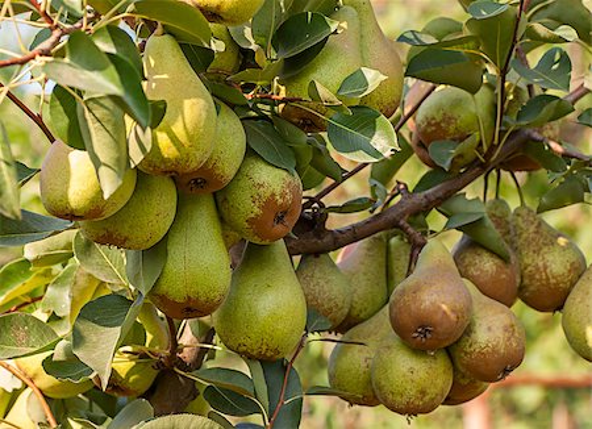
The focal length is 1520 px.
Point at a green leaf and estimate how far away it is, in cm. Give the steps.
Pixel: (105, 141)
Opposite edges: (96, 98), (112, 194)
Size in pixels = √((112 - 96)² + (194 - 98)²) = 97 px
Actual size ≈ 7.1 cm
Distance = focal length × actual size / size in pixels = 1520 × 7.1 / 97 = 111.3 cm
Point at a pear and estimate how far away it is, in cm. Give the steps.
Pixel: (180, 111)
Opposite edges: (167, 34), (184, 173)
Size in pixels = √((184 - 167)² + (173 - 34)²) = 140 px
Actual size ≈ 10.7 cm
Distance = focal length × actual size / size in pixels = 1520 × 10.7 / 140 = 116.2 cm
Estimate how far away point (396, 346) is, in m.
1.54
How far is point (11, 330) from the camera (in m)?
1.39
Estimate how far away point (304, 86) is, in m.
1.34
